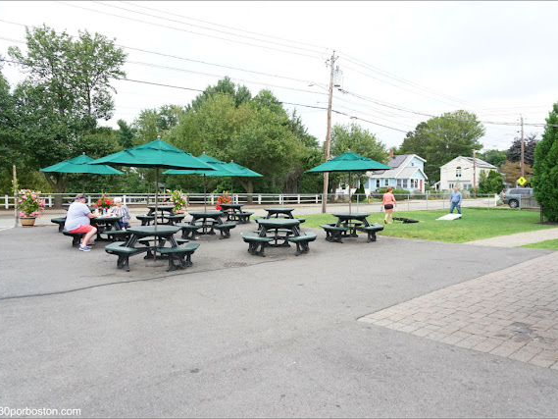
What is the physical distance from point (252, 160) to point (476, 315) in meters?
32.3

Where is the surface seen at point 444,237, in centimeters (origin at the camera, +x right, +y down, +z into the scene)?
(523, 90, 1239)

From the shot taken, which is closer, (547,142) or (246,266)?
(246,266)

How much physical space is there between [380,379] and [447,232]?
38.7ft

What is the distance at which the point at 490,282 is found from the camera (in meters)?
6.69

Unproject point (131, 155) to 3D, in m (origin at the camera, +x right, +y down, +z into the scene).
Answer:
(-2.78, -1.02, 7.54)

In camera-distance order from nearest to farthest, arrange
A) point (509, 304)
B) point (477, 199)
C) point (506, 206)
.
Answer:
1. point (509, 304)
2. point (506, 206)
3. point (477, 199)

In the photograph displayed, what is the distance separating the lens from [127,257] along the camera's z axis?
754 centimetres

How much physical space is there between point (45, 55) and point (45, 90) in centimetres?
238

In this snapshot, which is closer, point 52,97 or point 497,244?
point 497,244

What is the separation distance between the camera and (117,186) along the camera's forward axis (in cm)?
3515

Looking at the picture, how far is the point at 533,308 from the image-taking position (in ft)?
17.0

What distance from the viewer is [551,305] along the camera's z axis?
17.4 ft

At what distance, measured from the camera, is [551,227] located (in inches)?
649

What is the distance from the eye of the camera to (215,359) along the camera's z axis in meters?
3.59

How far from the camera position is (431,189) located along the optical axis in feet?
258

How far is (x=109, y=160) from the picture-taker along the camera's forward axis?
7380 millimetres

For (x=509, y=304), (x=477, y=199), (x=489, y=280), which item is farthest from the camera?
(x=477, y=199)

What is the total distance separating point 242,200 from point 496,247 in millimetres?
29106

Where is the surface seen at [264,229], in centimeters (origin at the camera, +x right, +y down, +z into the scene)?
(-37, 50, 1005)

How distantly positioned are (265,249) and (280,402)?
7458 millimetres

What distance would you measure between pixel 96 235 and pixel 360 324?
386 inches

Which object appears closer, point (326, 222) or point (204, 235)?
point (204, 235)
